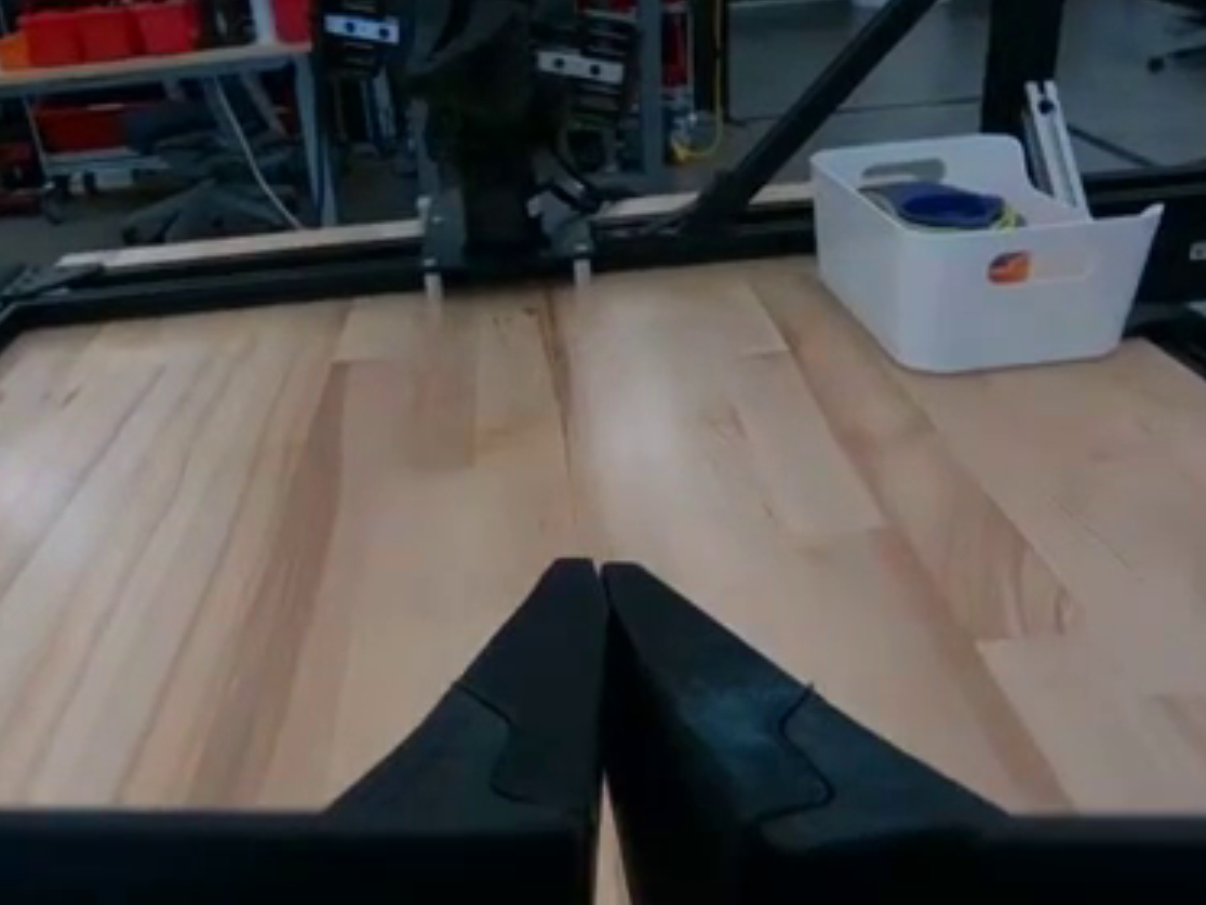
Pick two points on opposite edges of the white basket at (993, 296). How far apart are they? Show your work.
Real span ≈ 18.9 cm
Edges: (822, 267), (1152, 237)
Apparent span = sqrt((1152 - 822)^2 + (267 - 237)^2) = 331 px
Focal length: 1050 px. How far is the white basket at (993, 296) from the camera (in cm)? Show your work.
Distance from the camera = focal length * real span / apparent span = 1050 * 18.9 / 331 = 60.0 cm
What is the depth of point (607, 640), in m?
0.09
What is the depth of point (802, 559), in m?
0.44
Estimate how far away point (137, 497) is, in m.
0.54
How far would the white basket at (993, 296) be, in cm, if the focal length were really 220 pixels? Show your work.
Distance from the camera = focal length * real span / apparent span = 220 * 18.9 / 331 = 12.6 cm
